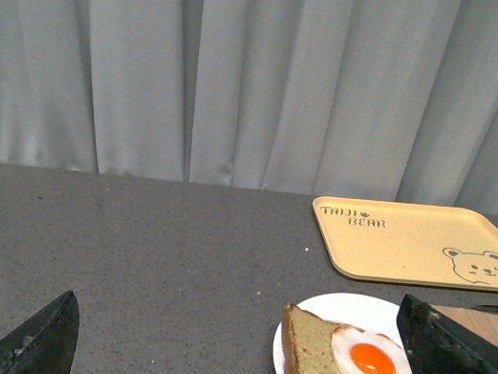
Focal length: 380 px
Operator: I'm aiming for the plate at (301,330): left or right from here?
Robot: right
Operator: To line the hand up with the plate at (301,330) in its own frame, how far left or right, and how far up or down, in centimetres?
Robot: 9.2 cm right; 20.8 cm down
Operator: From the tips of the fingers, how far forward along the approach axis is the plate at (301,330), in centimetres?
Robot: around 20.5 cm
